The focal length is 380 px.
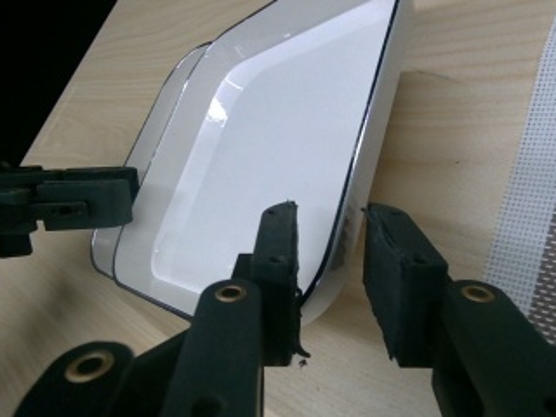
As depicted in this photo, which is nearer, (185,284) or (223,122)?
(185,284)

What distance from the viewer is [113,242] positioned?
210 mm

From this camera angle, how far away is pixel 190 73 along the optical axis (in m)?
0.22

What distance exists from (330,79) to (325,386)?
0.13 m

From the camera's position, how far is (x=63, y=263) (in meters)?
0.29

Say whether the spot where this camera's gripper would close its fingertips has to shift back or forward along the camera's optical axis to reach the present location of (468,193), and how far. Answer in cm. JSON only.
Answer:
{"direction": "forward", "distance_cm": 1.8}

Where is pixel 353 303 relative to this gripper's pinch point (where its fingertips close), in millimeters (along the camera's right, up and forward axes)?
(13, -29, 28)

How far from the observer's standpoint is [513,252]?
4.49 inches

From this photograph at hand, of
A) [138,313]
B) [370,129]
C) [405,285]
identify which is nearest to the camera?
[405,285]

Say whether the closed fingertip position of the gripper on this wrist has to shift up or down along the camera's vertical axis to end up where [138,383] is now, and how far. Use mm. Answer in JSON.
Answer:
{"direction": "down", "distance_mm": 19}

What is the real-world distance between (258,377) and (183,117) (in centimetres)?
19.2

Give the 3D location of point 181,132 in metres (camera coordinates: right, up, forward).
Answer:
(-0.055, 0.043, 0.219)

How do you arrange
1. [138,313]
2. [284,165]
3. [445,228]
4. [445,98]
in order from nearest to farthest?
1. [445,228]
2. [445,98]
3. [284,165]
4. [138,313]

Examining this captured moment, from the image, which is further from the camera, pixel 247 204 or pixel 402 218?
pixel 247 204

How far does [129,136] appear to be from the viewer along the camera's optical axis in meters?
0.31

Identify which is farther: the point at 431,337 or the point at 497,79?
the point at 497,79

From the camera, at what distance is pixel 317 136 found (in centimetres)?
17.2

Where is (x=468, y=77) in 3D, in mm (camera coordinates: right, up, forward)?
(77, 53, 148)

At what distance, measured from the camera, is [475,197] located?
128 mm

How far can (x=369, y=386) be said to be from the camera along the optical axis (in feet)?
0.41

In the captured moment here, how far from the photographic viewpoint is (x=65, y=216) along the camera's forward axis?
0.609 ft

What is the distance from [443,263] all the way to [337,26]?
0.513 feet

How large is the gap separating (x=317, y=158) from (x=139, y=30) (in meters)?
0.33

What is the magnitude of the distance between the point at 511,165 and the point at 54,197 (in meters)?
0.20

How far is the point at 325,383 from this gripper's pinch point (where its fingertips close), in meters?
0.06

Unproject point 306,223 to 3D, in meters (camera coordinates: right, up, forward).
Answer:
(0.012, -0.006, 0.150)

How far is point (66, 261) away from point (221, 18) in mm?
221
